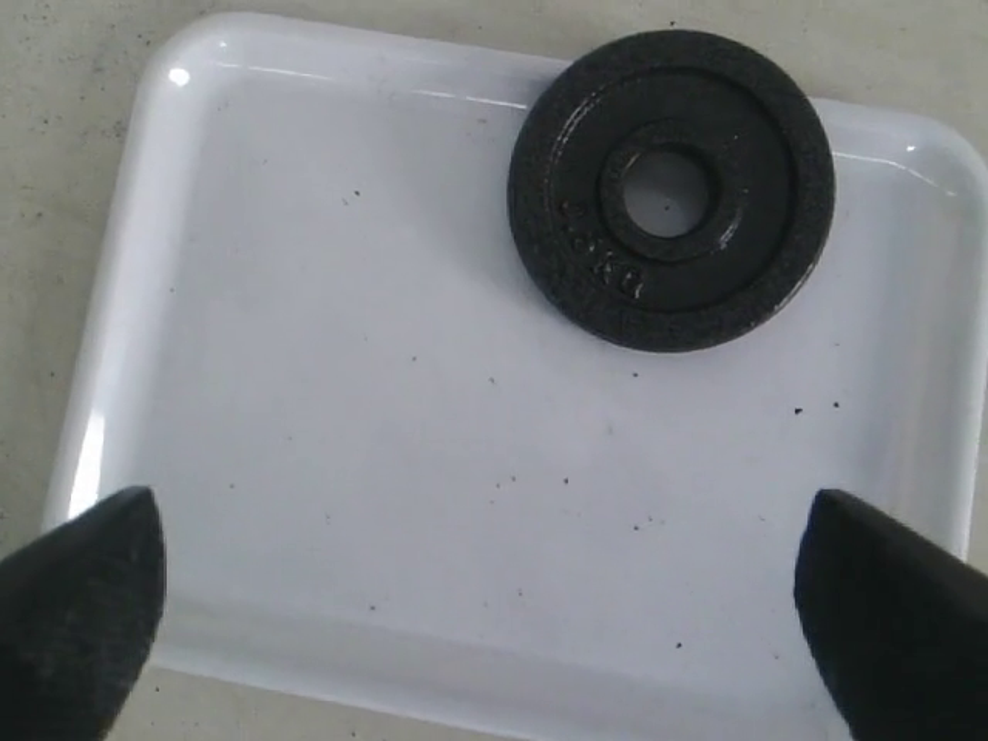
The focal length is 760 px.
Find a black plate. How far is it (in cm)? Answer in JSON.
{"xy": [672, 189], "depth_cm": 22.0}
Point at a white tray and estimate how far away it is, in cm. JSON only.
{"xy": [388, 388], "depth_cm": 23.0}
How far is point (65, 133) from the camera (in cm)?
24.3
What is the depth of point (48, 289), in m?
0.238
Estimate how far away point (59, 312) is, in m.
0.238
